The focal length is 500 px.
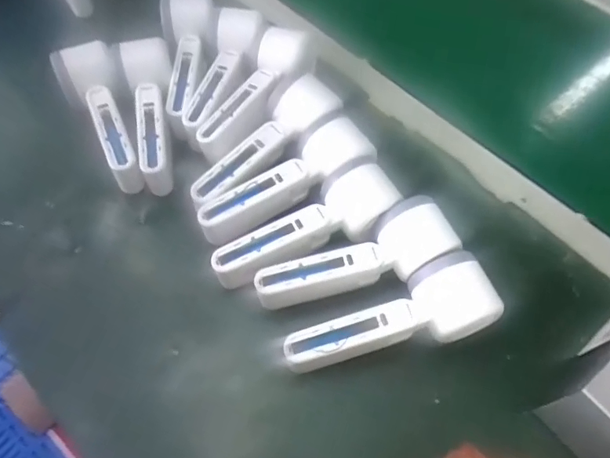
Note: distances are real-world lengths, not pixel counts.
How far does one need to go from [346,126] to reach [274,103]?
0.071 meters

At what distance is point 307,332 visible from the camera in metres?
0.360

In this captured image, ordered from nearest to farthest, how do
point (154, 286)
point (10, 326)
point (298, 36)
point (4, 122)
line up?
point (10, 326) < point (154, 286) < point (298, 36) < point (4, 122)

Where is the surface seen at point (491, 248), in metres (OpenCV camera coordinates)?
(0.157, 0.017, 0.421)

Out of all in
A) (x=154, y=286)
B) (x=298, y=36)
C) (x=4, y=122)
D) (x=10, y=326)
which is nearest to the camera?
(x=10, y=326)

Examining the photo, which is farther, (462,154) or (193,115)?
(462,154)

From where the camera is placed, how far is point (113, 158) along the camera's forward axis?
42.2 centimetres

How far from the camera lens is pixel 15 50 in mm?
683

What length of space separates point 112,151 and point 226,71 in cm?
13.2

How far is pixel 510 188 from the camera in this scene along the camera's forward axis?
18.84 inches

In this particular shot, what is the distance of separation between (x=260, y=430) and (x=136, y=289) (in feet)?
0.517

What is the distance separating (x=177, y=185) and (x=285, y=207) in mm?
104

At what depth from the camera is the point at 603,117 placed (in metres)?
0.712

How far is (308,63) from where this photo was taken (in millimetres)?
487

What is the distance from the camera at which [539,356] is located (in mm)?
397

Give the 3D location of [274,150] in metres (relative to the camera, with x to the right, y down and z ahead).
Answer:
(-0.027, -0.069, 0.442)

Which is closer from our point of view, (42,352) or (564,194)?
(42,352)

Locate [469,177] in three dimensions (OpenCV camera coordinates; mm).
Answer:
(155, -48, 471)

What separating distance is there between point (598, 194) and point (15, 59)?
0.854 metres

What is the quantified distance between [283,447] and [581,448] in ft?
0.705

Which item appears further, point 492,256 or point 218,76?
point 218,76

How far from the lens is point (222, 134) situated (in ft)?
1.447

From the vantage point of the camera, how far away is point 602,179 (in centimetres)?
73.1
